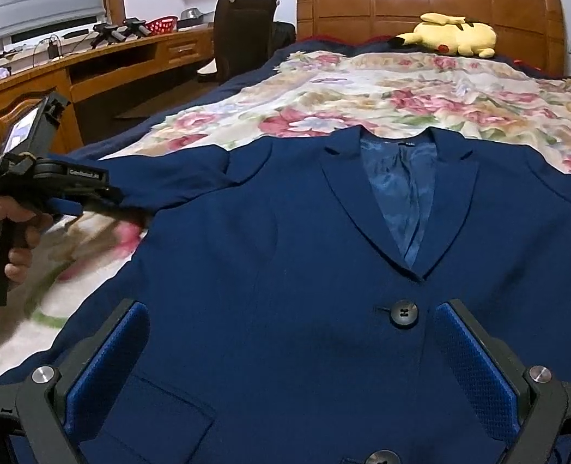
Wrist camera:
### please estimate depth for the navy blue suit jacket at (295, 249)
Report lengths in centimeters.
28.6 centimeters.

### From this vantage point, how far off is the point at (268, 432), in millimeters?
Roughly 158 millimeters.

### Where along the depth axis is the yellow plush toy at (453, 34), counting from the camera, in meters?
It's 1.164 meters away.

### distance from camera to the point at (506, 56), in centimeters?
I'd estimate 116.9 centimeters.

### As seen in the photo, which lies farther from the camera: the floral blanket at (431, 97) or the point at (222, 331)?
The floral blanket at (431, 97) is more distant.

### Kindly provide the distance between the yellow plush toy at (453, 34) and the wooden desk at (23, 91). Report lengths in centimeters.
Roughly 171.7 centimeters in a straight line.

